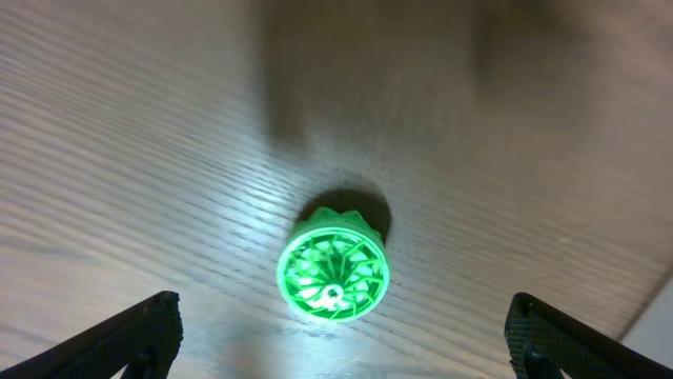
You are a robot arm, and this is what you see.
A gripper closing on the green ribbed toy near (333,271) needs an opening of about 4.9 cm.
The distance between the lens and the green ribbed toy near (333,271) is 14.9 cm.
